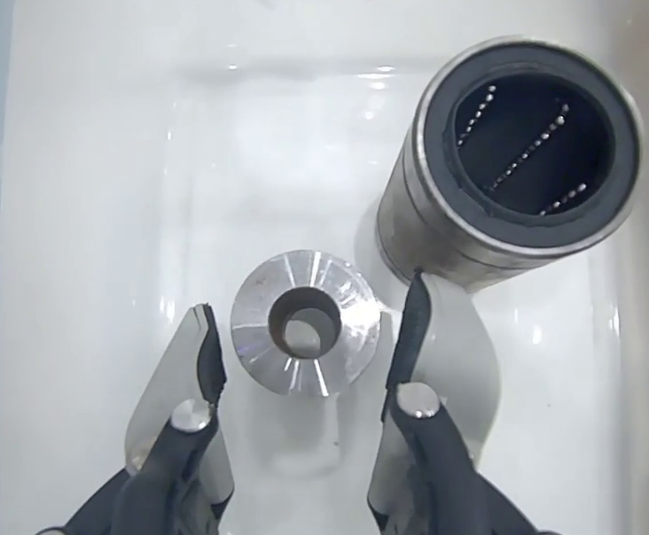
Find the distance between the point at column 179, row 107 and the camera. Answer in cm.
17.2 centimeters

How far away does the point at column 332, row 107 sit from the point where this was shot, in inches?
6.8 inches

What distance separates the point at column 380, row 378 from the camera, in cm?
15.3 centimeters

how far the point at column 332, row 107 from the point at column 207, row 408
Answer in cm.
12.9 centimeters

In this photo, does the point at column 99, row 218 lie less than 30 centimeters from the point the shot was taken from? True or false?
true

